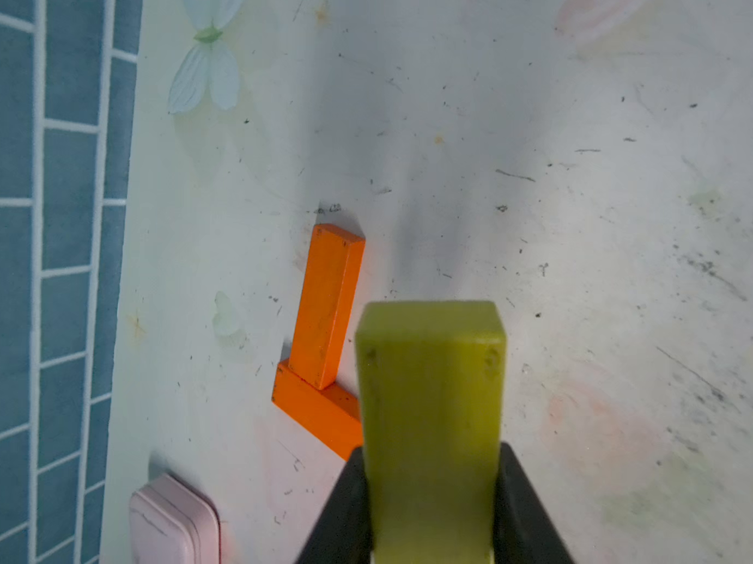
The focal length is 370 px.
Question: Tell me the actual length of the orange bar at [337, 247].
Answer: 9.4cm.

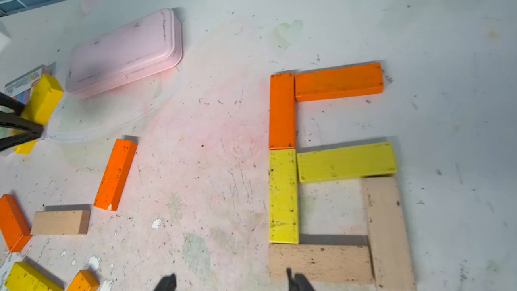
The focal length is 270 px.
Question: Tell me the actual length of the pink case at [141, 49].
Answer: 20.6cm.

